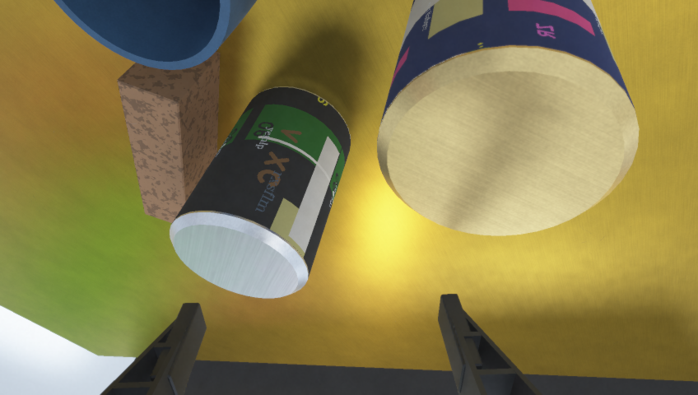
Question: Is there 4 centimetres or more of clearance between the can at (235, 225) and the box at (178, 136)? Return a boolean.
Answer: False

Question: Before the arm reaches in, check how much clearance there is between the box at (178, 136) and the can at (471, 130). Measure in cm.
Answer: 12 centimetres.

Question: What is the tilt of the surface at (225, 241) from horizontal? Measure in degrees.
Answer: 0°.

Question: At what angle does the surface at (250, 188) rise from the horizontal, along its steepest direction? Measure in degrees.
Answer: 90°.

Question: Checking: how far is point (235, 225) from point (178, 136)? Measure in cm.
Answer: 8 centimetres.

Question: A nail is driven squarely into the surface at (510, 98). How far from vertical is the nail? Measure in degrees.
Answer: 0°.

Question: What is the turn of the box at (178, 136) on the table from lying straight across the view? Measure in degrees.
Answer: 74°.

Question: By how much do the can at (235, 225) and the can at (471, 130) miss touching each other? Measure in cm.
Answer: 6 centimetres.

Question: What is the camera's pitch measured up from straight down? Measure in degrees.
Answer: 50°.

